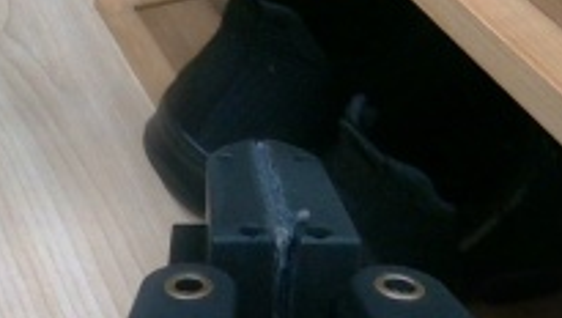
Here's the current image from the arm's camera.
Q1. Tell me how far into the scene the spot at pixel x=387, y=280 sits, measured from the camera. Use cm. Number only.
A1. 8

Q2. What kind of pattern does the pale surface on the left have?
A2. A light wood grain

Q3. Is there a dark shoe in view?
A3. Yes, there is a dark shoe behind the gripper.

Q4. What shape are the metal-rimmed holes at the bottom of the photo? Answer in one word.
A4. Round

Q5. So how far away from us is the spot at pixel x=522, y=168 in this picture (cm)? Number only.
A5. 26

